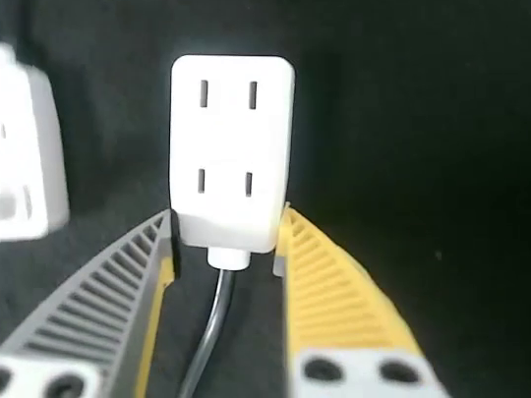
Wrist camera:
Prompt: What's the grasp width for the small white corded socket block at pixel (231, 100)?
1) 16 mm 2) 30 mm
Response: 2

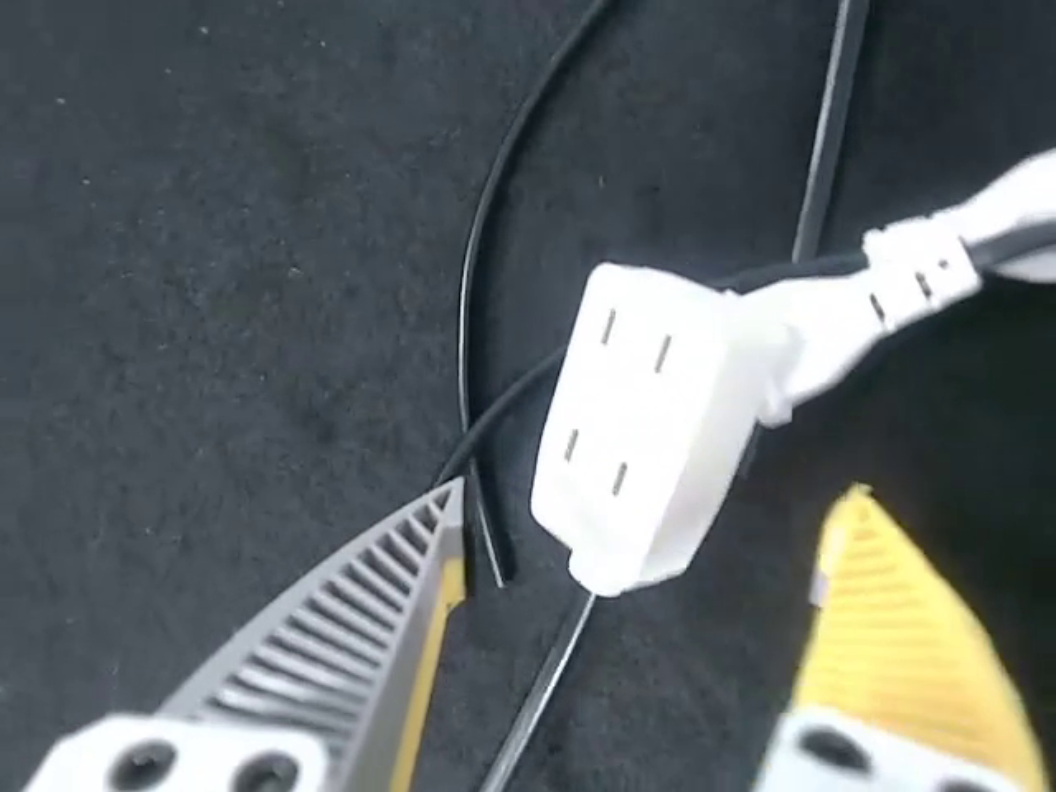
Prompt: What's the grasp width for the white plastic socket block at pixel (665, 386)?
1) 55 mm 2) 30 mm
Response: 2

